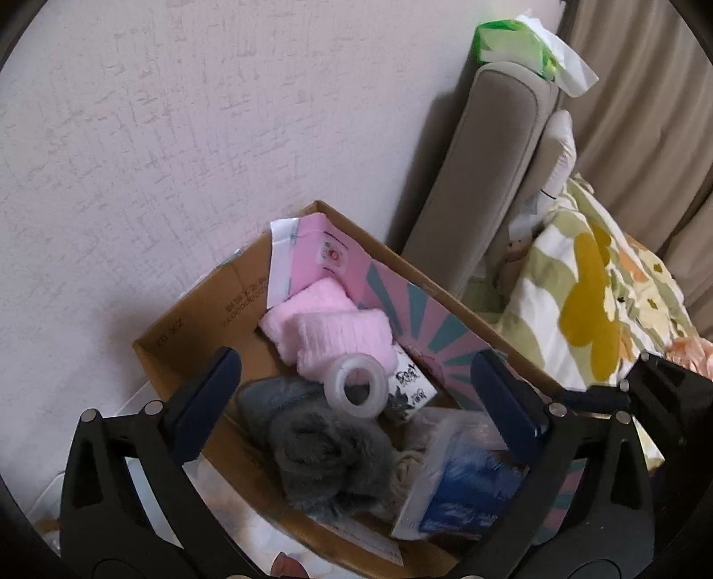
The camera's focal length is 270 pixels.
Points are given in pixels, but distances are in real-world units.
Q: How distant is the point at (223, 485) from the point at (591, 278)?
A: 679 millimetres
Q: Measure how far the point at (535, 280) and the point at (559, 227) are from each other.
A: 150 millimetres
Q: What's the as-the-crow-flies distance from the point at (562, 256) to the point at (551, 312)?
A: 113 millimetres
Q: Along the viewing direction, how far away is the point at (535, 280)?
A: 404 millimetres
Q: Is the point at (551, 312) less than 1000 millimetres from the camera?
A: yes
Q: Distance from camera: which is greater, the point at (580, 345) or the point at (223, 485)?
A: the point at (580, 345)
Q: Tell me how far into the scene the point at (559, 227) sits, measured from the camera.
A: 433 millimetres
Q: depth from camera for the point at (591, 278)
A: 405 millimetres
